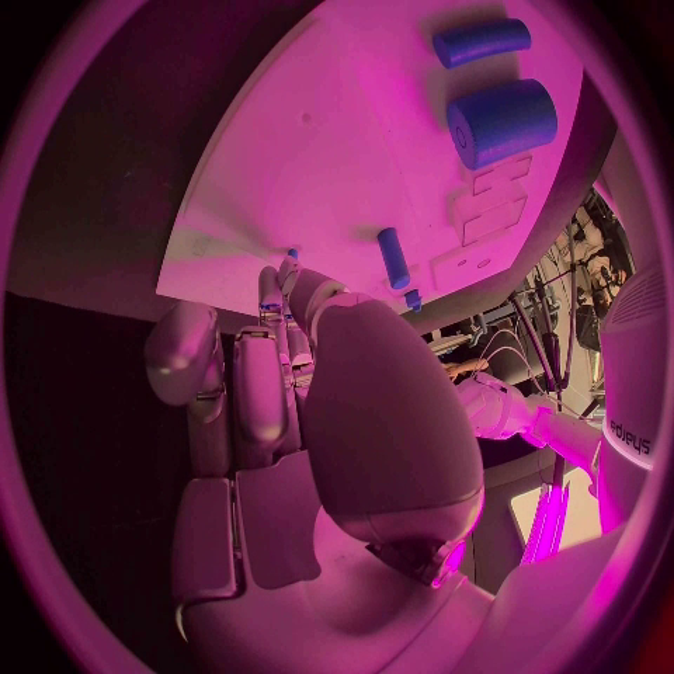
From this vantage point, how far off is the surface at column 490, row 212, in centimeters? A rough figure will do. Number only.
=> 11
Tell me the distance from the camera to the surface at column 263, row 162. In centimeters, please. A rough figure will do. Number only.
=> 8
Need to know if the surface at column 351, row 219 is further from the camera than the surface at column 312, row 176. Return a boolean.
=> True
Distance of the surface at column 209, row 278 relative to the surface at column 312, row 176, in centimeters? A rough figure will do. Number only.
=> 12
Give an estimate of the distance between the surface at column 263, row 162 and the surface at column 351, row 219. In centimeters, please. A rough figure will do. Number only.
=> 7
